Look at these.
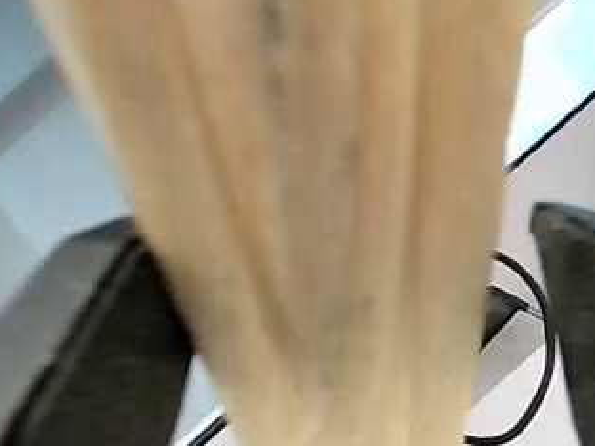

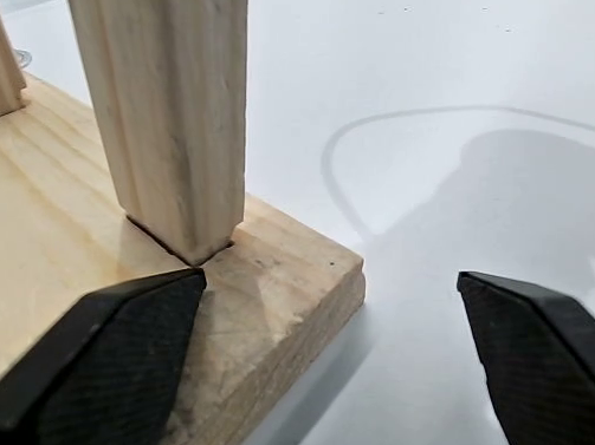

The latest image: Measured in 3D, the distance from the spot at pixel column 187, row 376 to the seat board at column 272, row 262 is 3.7 cm.
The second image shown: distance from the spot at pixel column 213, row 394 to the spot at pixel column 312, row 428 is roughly 3.4 cm
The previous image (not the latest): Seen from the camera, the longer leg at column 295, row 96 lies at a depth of 5.8 cm.
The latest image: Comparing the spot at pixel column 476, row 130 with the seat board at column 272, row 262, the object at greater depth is the spot at pixel column 476, row 130.
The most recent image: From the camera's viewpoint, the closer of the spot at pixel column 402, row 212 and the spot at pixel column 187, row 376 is the spot at pixel column 187, row 376.
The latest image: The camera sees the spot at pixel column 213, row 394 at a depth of 7.7 cm.
